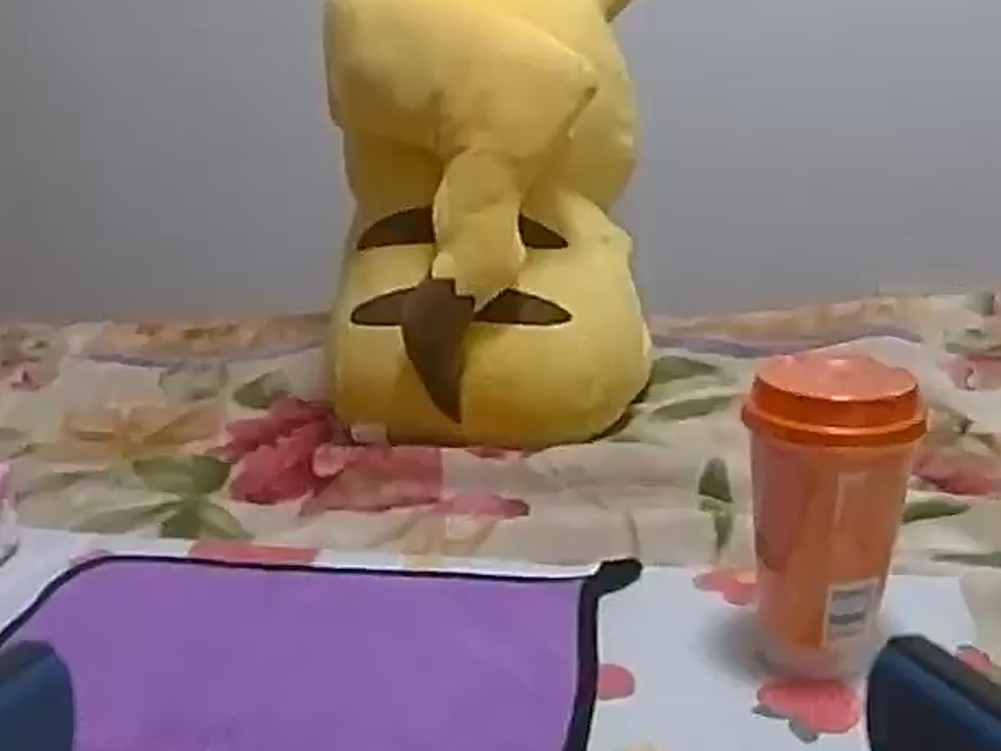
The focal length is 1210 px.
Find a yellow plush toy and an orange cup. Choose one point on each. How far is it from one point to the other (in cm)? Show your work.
Yellow plush toy: pixel (474, 80), depth ≈ 78.6 cm
Orange cup: pixel (837, 426), depth ≈ 47.9 cm
Gap in the image plane ≈ 26.1 cm
Depth gap = 78.6 − 47.9 = 30.7 cm
Total distance = √(gap in the image plane² + depth gap²) = √(26.1² + 30.7²) = 40.3 cm
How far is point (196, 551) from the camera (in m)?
0.659
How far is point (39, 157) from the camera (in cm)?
194.8
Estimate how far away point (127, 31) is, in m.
1.864
